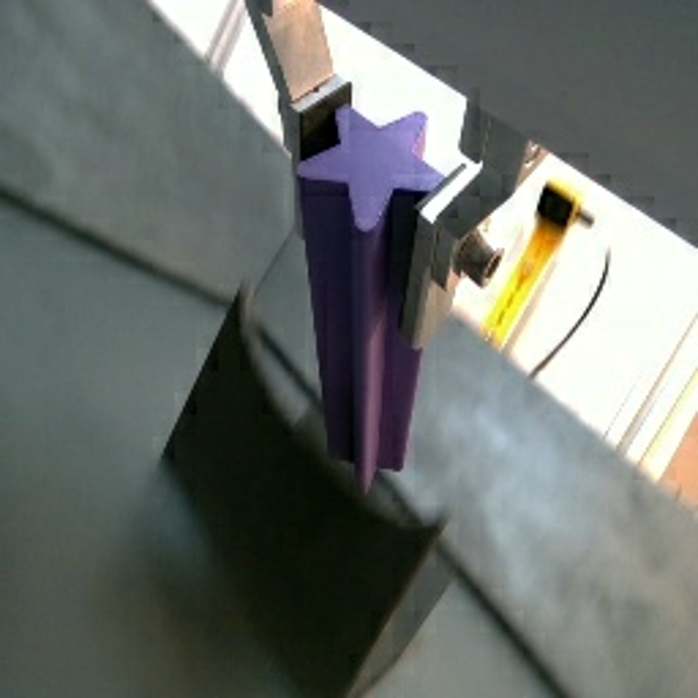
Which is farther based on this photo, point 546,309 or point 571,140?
point 546,309

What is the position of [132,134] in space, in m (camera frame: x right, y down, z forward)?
(-0.190, -0.149, 0.386)

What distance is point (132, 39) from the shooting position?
0.395 meters

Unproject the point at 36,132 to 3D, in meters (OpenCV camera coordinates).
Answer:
(-0.227, -0.123, 0.315)

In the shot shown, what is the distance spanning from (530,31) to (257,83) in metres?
0.946

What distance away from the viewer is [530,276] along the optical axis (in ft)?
1.768

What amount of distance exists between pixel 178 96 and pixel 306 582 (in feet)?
1.348

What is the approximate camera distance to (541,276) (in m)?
0.538

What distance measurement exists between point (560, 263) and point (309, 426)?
0.439 meters

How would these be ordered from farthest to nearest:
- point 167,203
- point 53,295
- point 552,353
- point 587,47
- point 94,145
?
point 552,353
point 167,203
point 94,145
point 53,295
point 587,47

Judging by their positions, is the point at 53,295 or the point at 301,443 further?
the point at 53,295

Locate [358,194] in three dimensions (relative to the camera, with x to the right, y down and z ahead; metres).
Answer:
(0.005, -0.032, 0.116)

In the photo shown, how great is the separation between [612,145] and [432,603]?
0.201m

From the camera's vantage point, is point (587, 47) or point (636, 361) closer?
point (587, 47)

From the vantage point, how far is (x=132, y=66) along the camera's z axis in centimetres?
39.2

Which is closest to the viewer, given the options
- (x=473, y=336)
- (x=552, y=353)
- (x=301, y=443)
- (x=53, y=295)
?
(x=301, y=443)

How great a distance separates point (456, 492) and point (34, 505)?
32.2cm

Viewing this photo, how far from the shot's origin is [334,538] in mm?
159

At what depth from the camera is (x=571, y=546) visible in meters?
0.359

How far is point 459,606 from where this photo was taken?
308mm

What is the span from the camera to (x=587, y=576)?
1.134 ft

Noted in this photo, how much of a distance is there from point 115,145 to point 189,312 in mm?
124

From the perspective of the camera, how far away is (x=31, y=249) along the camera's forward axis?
0.276 meters
